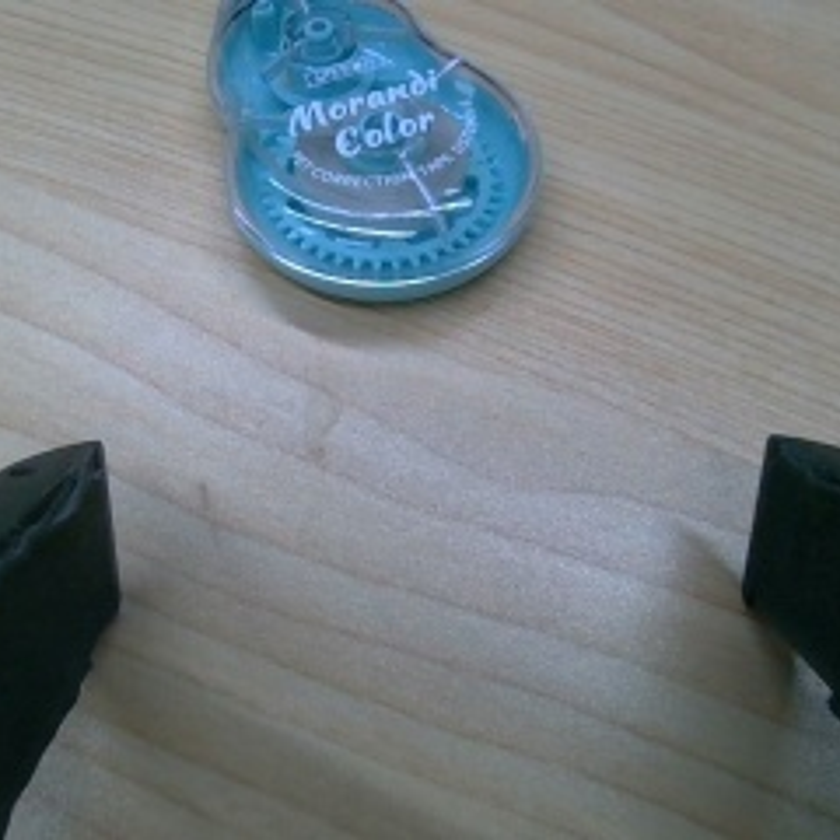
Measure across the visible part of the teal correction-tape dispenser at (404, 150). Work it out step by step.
Real size: about 5.1 cm
Opposite edges: (232, 150), (533, 150)
Apparent size = 533 - 232 = 301 px
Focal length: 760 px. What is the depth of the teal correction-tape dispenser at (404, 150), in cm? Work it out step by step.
Distance from the camera = focal length * real size / apparent size = 760 * 5.1 / 301 = 12.9 cm
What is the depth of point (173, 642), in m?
0.098
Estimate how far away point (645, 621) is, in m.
0.099
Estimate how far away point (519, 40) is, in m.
0.156
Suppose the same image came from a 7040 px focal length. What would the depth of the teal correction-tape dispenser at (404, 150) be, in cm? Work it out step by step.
Distance from the camera = focal length * real size / apparent size = 7040 * 5.1 / 301 = 119.3 cm
